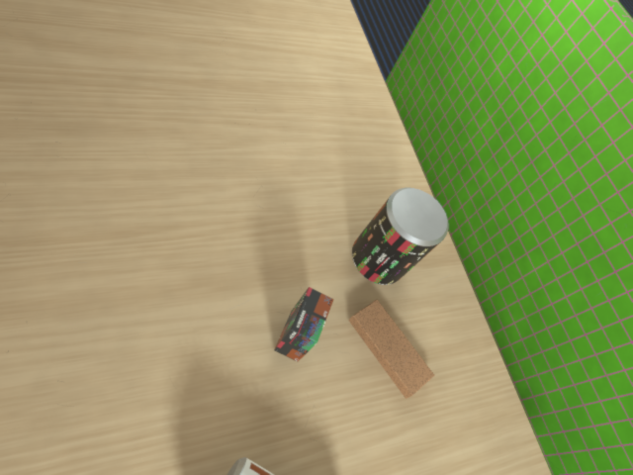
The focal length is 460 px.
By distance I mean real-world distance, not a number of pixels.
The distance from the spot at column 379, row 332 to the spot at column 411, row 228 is 0.125 m.
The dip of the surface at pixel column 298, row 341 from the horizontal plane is 90 degrees.
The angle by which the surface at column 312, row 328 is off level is 0 degrees.
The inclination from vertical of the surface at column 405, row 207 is 90 degrees.
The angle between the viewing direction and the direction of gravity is 35 degrees.
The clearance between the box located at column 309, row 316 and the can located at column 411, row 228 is 0.089 m.
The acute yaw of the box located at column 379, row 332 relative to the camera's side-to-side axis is 52 degrees.
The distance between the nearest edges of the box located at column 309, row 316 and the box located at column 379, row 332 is 0.042 m.
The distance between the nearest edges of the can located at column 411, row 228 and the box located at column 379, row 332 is 0.026 m.
